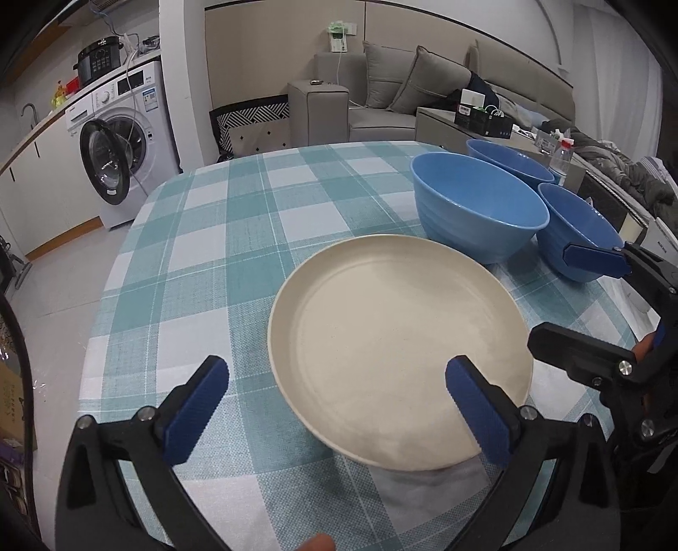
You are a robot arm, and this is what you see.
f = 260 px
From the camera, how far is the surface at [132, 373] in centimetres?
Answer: 17.5
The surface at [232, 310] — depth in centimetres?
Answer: 23.1
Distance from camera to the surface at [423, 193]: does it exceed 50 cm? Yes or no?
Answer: No
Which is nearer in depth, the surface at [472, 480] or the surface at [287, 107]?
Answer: surface at [472, 480]
